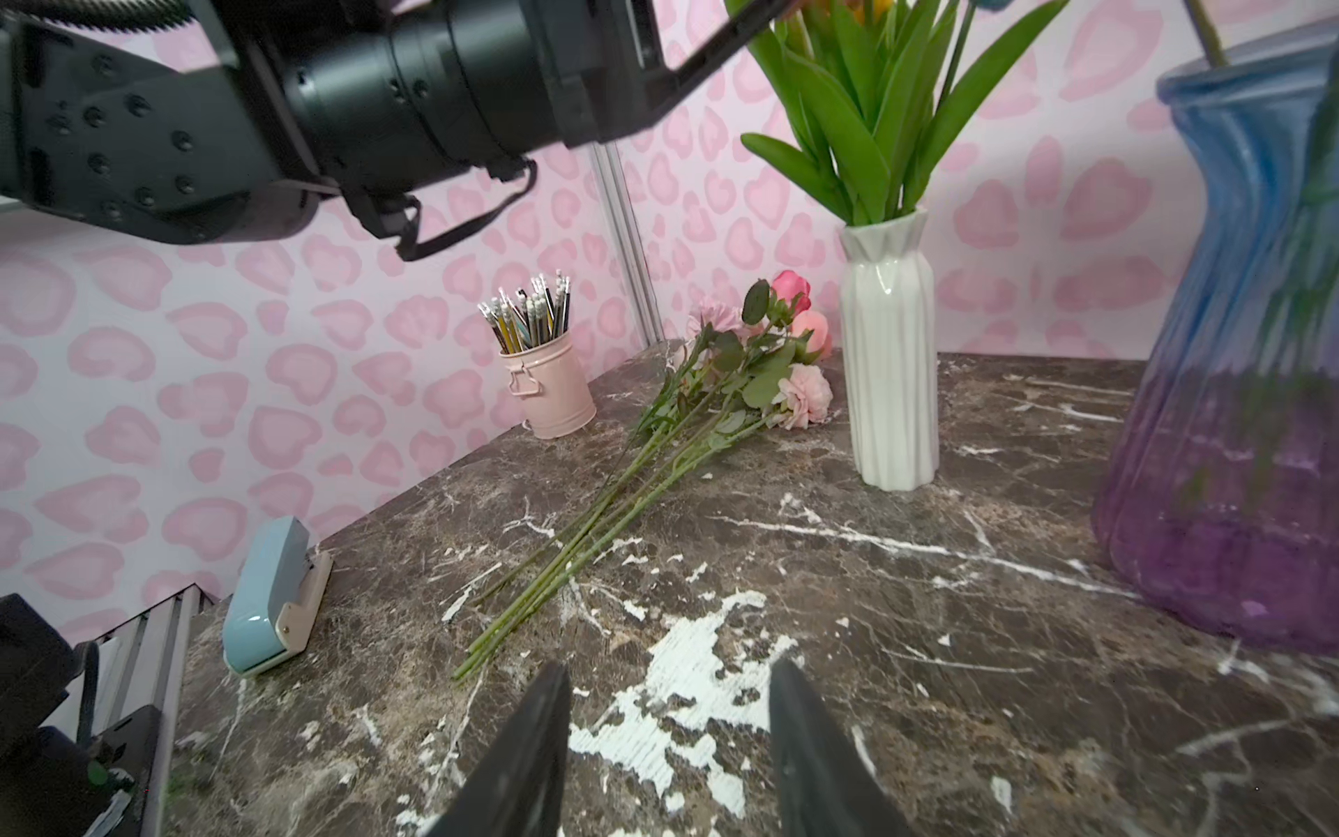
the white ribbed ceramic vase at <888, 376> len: 0.18 meters
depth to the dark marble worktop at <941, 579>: 0.28 meters
